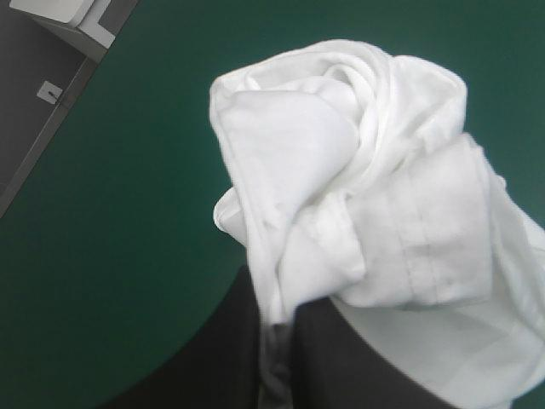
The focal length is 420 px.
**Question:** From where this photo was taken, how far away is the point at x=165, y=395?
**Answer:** 0.061 meters

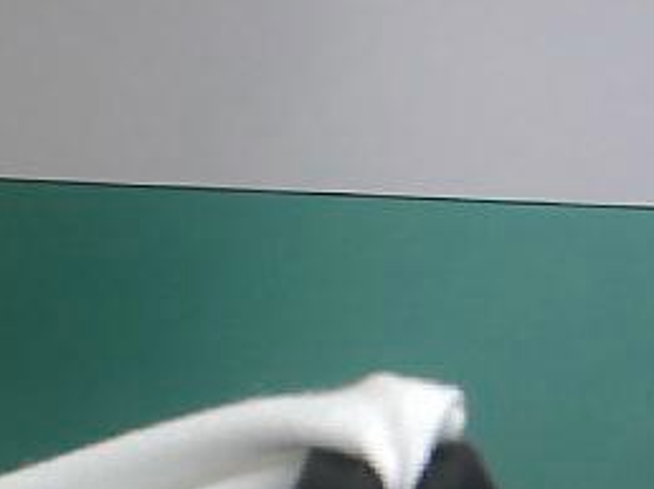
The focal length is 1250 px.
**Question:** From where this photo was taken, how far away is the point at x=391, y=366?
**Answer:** 0.652 meters

